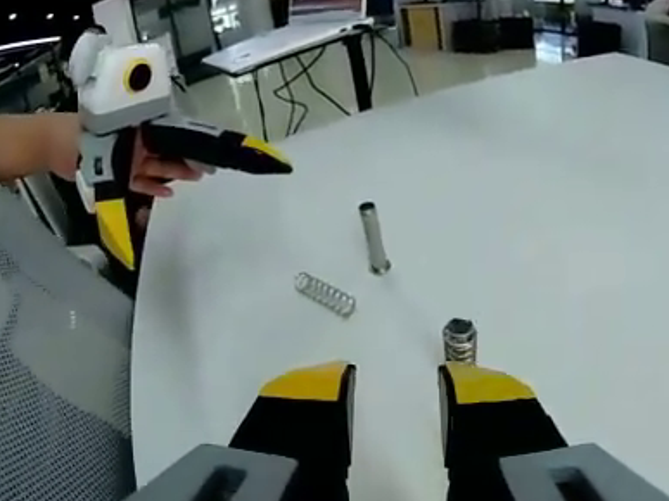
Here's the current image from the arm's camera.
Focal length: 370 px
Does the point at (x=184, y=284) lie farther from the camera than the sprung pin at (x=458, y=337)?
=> yes
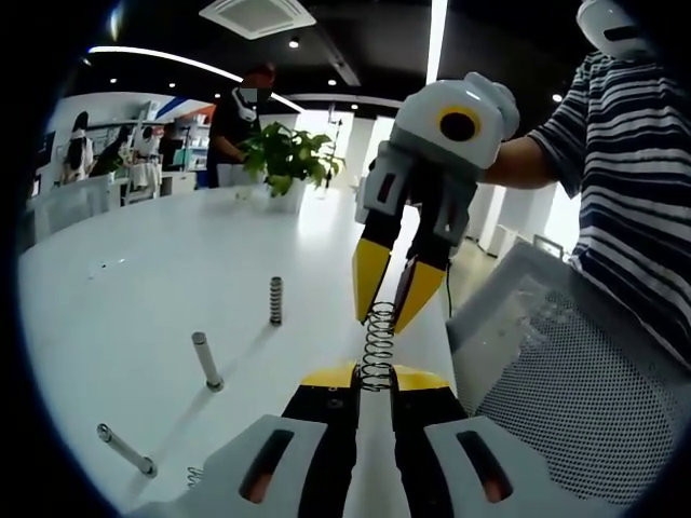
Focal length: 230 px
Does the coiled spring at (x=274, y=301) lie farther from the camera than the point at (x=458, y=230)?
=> yes
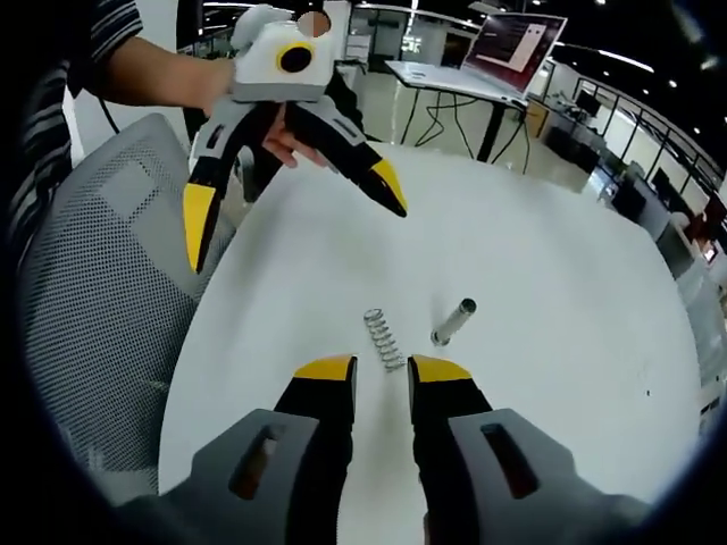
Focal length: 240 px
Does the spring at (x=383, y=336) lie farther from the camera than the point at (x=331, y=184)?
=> no
